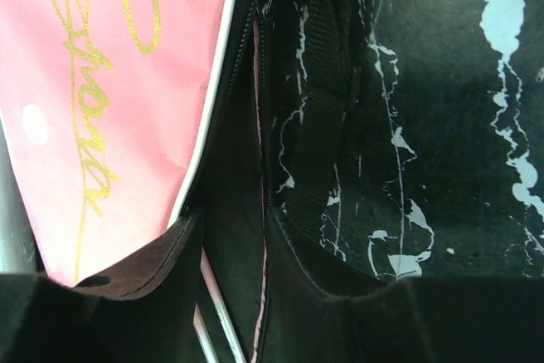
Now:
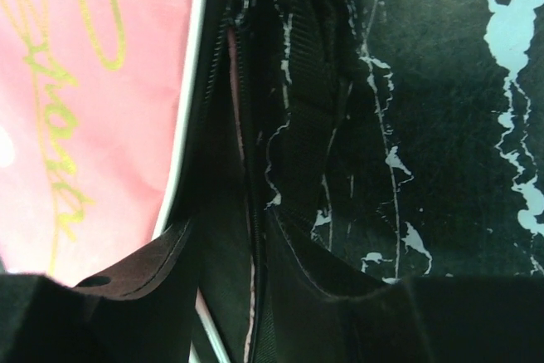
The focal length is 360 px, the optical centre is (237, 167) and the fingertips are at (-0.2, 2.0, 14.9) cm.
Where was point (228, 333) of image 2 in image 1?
[239, 319]
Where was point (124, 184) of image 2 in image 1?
[149, 161]
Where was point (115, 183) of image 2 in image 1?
[145, 159]
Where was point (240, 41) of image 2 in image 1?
[263, 30]
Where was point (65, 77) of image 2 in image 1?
[101, 60]
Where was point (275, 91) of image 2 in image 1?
[290, 79]
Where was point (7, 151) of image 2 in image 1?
[43, 130]
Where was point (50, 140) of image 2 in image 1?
[82, 120]
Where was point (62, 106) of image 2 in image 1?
[96, 87]
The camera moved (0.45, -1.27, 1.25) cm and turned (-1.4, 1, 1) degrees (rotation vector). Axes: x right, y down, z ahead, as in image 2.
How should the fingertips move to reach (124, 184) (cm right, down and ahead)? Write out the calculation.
Match in image 1: (149, 161)
Lens distortion: small
With the camera's turn undone = (149, 161) rotated by (1.4, -1, -1) degrees = (142, 154)
Disparity in y = 154 - 184 = -30 px
Pixels from centre = 154 - 167 = -13 px
Depth = (focal length * move down - pixels from centre * move ahead) / disparity = (360 * (-1.27) - (-13) * 1.25) / (-30) = (-457.2 - (-16.25)) / (-30) = -440.95 / (-30) = 14.7 cm
Right of the camera = (x - centre x) * depth / focal length = (124 - 237) * 14.7 / 360 = -4.6 cm
Down from the camera = (y - centre y) * depth / focal length = (184 - 167) * 14.7 / 360 = 0.7 cm
From the fingertips = (right, down, depth) - fingertips = (-4.6, 0.7, 14.7) - (-0.2, 2.0, 14.9) = (-4.4, -1.3, -0.2) cm
If I closed now, would that point be between the fingertips? maybe
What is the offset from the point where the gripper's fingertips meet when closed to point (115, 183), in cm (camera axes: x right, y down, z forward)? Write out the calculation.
Match in image 1: (145, 159)
Lens distortion: small
With the camera's turn undone = (145, 159) rotated by (1.4, -1, -1) degrees = (138, 152)
Disparity in y = 152 - 183 = -31 px
Pixels from centre = 152 - 167 = -15 px
Depth = (focal length * move down - pixels from centre * move ahead) / disparity = (360 * (-1.27) - (-15) * 1.25) / (-31) = (-457.2 - (-18.75)) / (-31) = -438.45 / (-31) = 14.1 cm
Right of the camera = (x - centre x) * depth / focal length = (115 - 237) * 14.1 / 360 = -4.8 cm
Down from the camera = (y - centre y) * depth / focal length = (183 - 167) * 14.1 / 360 = 0.6 cm
From the fingertips = (right, down, depth) - fingertips = (-4.8, 0.6, 14.1) - (-0.2, 2.0, 14.9) = (-4.6, -1.4, -0.8) cm
If I closed now, would that point be between the fingertips? maybe
